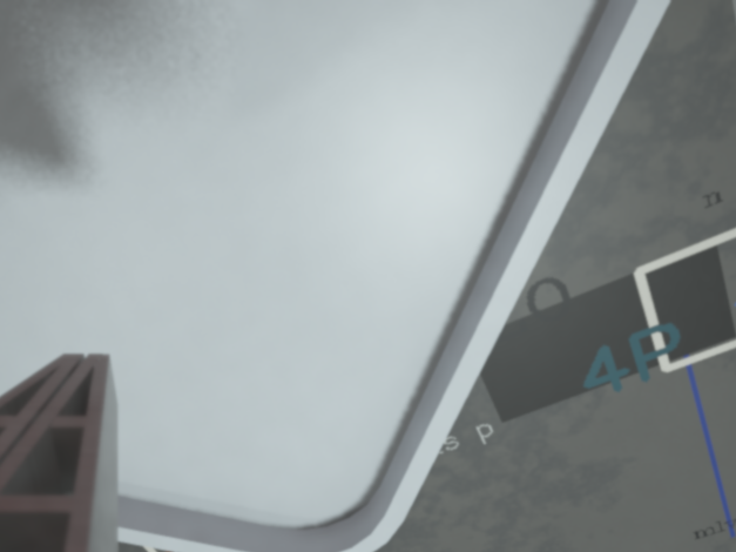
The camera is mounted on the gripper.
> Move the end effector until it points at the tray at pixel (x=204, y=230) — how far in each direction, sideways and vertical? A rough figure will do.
8 mm right, then 1 mm up
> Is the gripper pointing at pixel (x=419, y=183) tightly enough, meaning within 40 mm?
no
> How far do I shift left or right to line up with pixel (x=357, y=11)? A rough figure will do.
40 mm right
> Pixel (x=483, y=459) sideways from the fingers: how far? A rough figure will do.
80 mm right
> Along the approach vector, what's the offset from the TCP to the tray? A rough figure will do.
56 mm
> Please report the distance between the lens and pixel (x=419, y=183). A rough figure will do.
132 mm
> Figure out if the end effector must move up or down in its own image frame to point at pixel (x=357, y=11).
up
